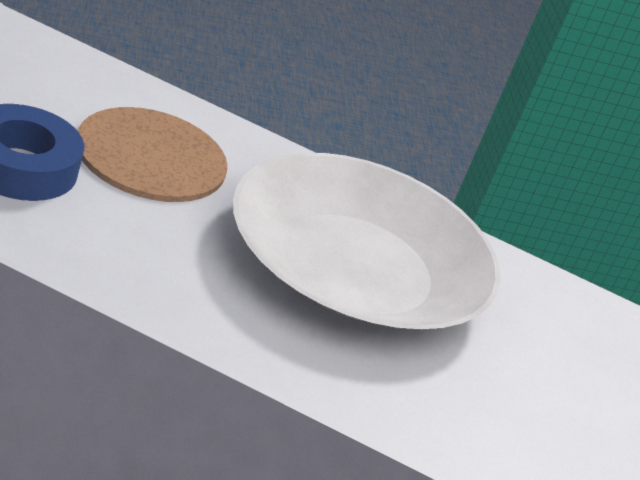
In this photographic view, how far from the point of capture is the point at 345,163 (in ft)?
2.62

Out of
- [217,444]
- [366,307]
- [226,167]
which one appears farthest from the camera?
[226,167]

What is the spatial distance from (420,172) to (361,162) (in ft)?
7.26

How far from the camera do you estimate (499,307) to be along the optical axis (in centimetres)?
76.7

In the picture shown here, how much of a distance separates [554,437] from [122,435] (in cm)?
22.0

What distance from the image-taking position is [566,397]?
719 millimetres

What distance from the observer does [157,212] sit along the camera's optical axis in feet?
2.43

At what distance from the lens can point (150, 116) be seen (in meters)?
0.81

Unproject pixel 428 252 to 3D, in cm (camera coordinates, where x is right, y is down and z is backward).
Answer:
(6.2, 0.7, -77.7)

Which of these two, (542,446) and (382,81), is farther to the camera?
(382,81)

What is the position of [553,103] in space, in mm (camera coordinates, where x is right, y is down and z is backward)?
(339, -198, -1970)

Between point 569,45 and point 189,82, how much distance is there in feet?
4.18

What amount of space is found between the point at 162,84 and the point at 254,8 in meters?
2.60

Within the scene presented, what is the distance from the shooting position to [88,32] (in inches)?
120.19

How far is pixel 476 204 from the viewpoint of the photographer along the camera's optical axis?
2.09 meters

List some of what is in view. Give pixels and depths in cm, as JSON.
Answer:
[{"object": "plate", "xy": [366, 241], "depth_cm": 77.2}]

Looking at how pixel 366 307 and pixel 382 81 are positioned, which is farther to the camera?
pixel 382 81

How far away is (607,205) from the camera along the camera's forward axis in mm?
2086
